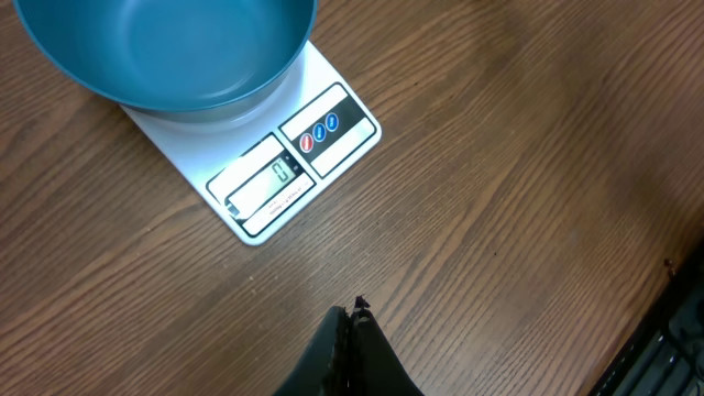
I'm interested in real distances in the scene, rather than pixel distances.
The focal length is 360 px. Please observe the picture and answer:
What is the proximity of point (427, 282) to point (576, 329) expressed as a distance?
0.16 m

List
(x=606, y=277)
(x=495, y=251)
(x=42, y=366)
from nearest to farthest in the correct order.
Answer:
(x=42, y=366), (x=495, y=251), (x=606, y=277)

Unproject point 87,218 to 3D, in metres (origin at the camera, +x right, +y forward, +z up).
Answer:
(-0.202, 0.268, -0.015)

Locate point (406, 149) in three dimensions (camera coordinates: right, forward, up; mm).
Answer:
(49, 333, 47)

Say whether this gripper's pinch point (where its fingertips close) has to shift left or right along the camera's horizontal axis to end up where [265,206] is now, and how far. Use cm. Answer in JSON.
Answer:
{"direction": "left", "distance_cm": 6.8}

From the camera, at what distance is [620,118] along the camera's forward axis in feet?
1.29

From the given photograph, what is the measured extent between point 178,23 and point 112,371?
0.855 ft

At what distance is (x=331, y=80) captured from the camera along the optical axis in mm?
305

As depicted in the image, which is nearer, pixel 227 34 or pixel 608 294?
pixel 227 34

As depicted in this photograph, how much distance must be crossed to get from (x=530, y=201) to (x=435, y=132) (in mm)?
118

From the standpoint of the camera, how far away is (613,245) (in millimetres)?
364

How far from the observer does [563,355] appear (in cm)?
33.3

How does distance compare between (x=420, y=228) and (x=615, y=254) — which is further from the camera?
(x=615, y=254)

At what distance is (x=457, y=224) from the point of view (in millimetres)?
331

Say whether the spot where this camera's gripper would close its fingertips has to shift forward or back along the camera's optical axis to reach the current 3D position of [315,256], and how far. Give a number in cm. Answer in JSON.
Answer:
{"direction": "forward", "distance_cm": 20.4}

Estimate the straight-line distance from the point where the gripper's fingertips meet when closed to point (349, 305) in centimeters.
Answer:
21.0

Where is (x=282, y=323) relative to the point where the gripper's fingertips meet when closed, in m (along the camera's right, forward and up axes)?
(-0.056, 0.190, -0.066)

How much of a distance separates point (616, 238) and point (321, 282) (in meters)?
0.31

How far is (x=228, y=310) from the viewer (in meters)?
0.28

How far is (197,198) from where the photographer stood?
28.7cm

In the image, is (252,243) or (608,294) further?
(608,294)

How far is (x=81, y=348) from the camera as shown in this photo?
9.99 inches

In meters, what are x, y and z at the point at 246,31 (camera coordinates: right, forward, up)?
(-0.083, 0.278, 0.131)

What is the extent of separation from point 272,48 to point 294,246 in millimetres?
157

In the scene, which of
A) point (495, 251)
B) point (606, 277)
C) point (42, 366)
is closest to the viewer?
point (42, 366)

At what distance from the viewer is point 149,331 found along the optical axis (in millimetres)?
264

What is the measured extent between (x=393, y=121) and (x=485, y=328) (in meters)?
0.21
